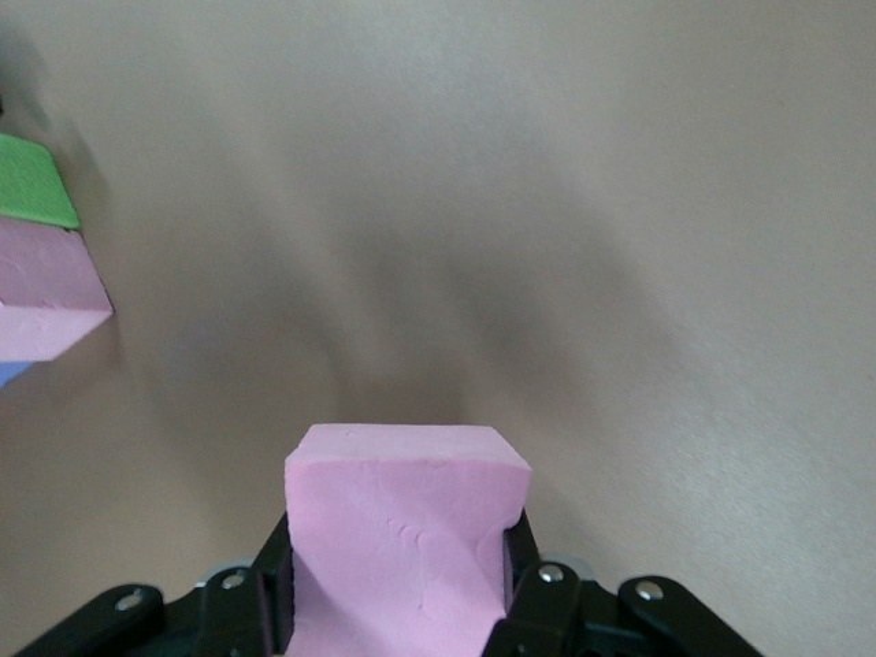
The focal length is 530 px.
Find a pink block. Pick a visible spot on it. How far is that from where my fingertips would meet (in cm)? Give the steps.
Where the fingertips would meet: pixel (406, 523), depth ≈ 16.4 cm
Pink block: pixel (400, 509), depth ≈ 13.1 cm
Forward = object depth − fingertip depth = 13.1 − 16.4 = -3.3 cm
Right of the fingertips ≈ 0.1 cm
Down from the fingertips ≈ -1.5 cm
Distance = √(forward² + right² + down²) = √((-3.3)² + 0.1² + (-1.5)²) = 3.6 cm
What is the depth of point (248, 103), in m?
0.298
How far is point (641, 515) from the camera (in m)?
0.233
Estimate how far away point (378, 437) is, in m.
0.152
